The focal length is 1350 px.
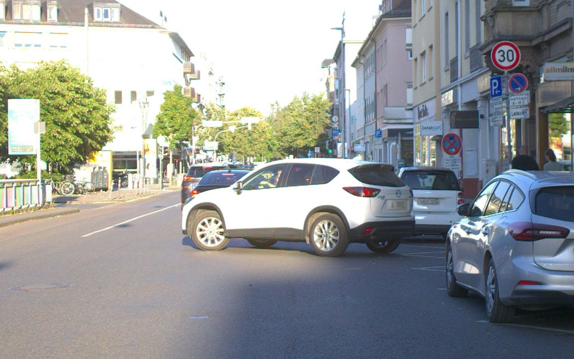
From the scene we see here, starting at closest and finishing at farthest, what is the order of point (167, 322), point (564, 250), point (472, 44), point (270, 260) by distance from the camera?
point (564, 250) < point (167, 322) < point (270, 260) < point (472, 44)

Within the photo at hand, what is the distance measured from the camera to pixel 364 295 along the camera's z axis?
15.6 metres

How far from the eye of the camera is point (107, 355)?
1072 centimetres

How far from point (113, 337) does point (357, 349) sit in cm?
221

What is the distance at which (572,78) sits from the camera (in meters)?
28.6

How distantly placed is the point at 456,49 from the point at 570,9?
2410 centimetres

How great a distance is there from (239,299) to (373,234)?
7378mm

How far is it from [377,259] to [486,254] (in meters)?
8.03

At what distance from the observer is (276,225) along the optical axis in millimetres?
23527

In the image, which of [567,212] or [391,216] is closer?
[567,212]

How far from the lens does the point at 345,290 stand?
16.2 meters

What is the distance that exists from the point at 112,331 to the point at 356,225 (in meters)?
10.8

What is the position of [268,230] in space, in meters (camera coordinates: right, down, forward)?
(-0.33, 0.88, 23.60)

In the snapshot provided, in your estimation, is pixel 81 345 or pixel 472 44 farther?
pixel 472 44

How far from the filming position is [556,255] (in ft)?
39.4

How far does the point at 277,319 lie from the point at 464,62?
1558 inches

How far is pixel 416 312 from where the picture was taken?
13.8m

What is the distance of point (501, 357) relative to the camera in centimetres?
1061

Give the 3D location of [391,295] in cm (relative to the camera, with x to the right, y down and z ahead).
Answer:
(121, 134, 1569)

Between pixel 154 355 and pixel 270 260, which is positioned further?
pixel 270 260

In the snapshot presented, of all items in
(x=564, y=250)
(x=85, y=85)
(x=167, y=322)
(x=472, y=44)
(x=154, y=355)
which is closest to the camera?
(x=154, y=355)

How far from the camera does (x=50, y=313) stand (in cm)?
1373

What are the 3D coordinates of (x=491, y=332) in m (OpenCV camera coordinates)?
(1.86, 1.38, 12.24)
